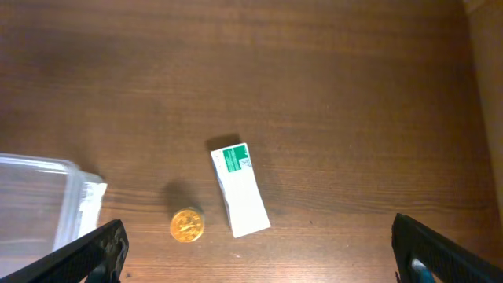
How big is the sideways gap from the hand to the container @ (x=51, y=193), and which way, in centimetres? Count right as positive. -27.0
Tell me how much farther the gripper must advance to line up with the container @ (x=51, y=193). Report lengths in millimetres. 208
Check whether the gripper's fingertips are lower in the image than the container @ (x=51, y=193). yes
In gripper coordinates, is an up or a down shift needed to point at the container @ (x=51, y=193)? down
